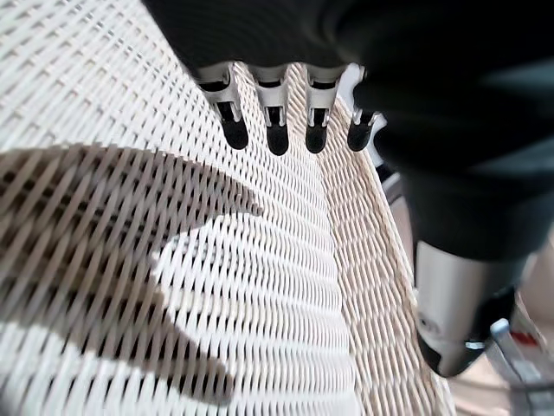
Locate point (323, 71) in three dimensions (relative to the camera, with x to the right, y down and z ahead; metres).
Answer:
(0.013, -0.050, 0.090)

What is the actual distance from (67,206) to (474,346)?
14.1cm

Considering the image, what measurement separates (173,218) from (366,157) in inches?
9.83

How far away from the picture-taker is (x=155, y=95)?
0.530 ft

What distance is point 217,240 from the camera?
6.05 inches

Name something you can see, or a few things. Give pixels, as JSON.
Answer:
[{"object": "weave", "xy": [260, 285]}]

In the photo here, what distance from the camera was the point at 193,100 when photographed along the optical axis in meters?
0.190

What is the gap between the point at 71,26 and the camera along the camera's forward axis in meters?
0.133

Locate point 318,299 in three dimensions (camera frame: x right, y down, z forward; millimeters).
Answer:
(27, 59, 212)

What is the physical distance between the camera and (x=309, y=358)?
0.177 metres

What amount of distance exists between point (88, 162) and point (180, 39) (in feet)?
0.237

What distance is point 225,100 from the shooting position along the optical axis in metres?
0.110

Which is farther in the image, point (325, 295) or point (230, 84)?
point (325, 295)

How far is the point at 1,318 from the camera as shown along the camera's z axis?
77 millimetres

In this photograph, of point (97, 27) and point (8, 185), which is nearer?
point (8, 185)

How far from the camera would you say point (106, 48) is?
0.480 feet

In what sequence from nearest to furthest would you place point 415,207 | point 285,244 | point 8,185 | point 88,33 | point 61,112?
point 415,207 < point 8,185 < point 61,112 < point 88,33 < point 285,244

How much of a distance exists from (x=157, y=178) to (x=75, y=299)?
66mm
